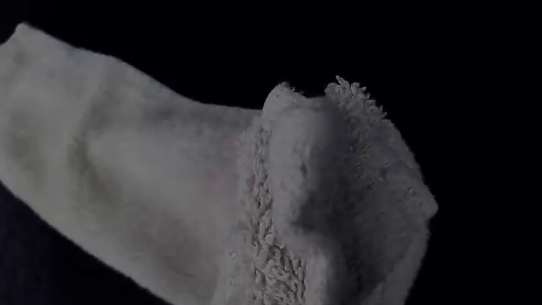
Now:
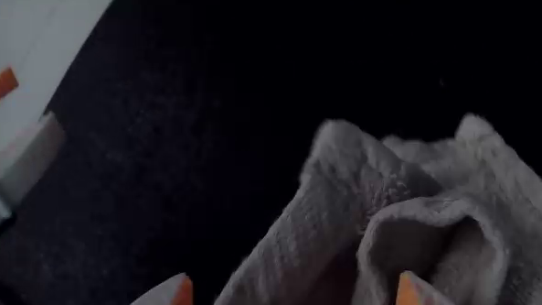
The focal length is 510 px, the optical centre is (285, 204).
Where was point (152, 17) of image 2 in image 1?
out of view
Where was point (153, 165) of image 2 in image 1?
out of view
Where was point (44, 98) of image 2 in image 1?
out of view
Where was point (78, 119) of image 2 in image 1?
out of view
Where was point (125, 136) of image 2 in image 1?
out of view
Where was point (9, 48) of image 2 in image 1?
out of view
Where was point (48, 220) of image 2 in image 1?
out of view
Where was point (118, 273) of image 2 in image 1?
out of view
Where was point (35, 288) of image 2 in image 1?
out of view
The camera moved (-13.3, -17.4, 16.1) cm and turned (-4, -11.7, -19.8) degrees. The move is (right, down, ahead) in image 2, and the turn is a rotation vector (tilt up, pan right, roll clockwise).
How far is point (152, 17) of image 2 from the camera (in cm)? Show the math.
Same point in image 1: out of view, so can't triangulate
Depth by eye ≈ 33.0 cm
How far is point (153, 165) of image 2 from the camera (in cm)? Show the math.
Same point in image 1: out of view, so can't triangulate
Depth by eye ≈ 28.0 cm
